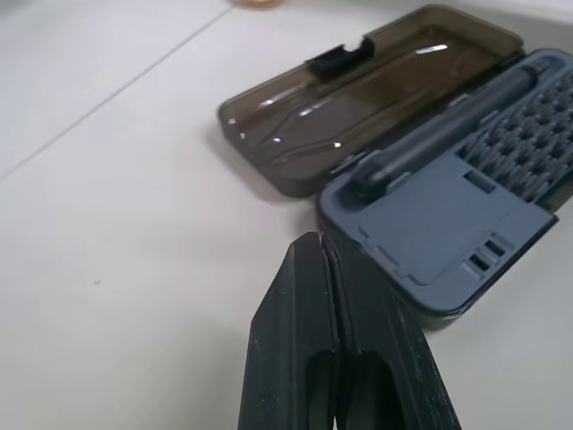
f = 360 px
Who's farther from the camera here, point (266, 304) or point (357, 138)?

Point (357, 138).

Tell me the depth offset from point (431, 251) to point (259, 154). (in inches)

2.0 inches.

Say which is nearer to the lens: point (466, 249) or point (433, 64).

Point (466, 249).

